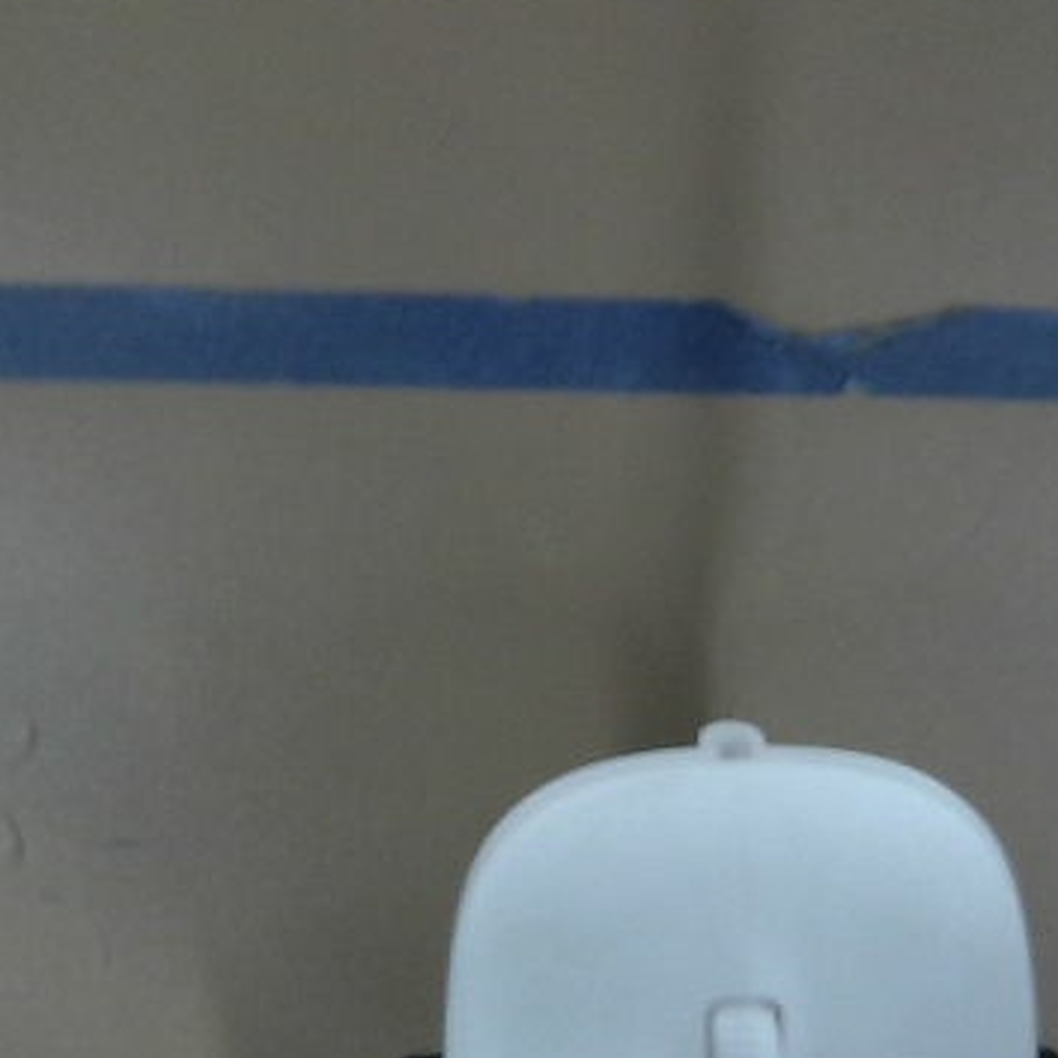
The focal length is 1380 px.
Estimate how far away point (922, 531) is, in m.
0.173
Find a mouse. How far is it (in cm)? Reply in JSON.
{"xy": [740, 993], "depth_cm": 12.6}
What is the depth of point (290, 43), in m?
0.152
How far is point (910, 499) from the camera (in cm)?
17.2
